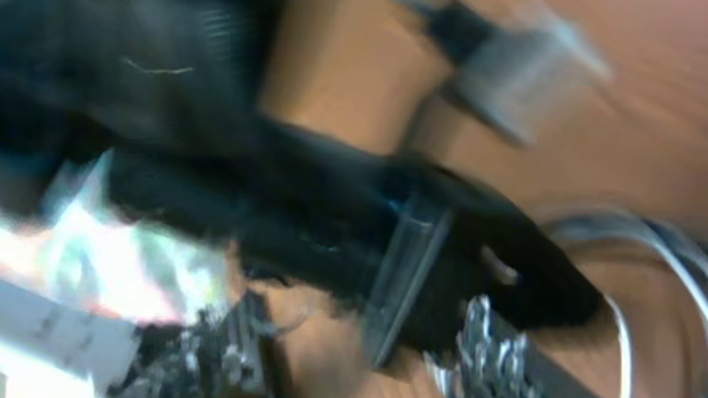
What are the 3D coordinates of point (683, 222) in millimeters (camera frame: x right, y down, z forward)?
(192, 14, 312)

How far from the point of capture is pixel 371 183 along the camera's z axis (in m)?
0.184

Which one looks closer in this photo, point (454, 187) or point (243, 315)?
point (454, 187)

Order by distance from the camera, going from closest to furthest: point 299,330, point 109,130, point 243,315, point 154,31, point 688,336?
point 154,31, point 109,130, point 688,336, point 299,330, point 243,315

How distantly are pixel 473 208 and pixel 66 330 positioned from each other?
0.336m

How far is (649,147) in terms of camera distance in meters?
0.355

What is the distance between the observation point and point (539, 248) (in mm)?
194

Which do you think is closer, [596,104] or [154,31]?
[154,31]

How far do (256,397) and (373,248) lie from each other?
36.2cm

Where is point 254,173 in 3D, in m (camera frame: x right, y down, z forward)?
(-0.033, -0.009, 0.171)

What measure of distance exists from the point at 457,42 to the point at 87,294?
1009mm

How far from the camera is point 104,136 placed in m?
0.150

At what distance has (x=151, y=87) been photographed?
0.127 meters

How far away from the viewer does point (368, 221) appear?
179 mm

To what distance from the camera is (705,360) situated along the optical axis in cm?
27.0

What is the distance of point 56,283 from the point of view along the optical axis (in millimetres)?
963

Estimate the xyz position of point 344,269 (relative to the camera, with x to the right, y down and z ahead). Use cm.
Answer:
(-0.3, 2.4, 17.8)

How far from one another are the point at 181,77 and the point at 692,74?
14.38 inches

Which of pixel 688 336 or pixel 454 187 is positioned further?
pixel 688 336

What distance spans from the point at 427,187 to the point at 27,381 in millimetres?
336

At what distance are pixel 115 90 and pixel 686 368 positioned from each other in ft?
0.964

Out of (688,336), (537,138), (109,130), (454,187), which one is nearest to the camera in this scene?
(109,130)

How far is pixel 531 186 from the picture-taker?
416mm
